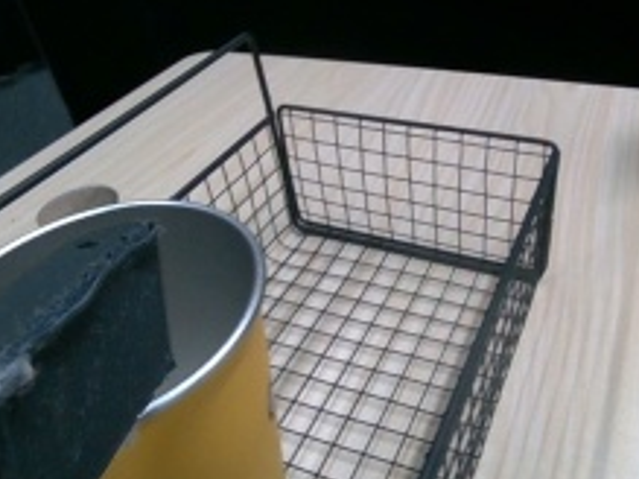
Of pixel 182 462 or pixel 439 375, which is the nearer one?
pixel 182 462

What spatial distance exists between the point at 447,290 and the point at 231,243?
0.159 meters

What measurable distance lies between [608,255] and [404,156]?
15.6cm

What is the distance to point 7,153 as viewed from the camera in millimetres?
1996

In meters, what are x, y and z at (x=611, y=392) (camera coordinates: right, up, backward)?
(0.122, -0.064, -0.254)

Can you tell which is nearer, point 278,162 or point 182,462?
point 182,462

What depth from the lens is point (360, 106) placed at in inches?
19.27

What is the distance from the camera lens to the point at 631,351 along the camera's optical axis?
26.9 centimetres

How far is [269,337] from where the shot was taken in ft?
1.021

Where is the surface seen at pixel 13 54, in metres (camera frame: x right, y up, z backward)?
(-1.092, 0.672, -2.401)

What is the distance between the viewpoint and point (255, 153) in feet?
1.493

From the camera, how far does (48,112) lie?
2.189m

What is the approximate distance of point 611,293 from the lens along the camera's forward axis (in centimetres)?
29.7

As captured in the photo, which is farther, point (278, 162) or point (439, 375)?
point (278, 162)

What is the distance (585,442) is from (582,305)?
3.00 inches

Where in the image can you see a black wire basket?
[427,290]

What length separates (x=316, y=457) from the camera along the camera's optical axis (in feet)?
0.839

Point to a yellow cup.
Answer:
[150, 422]

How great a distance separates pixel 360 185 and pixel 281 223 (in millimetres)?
58
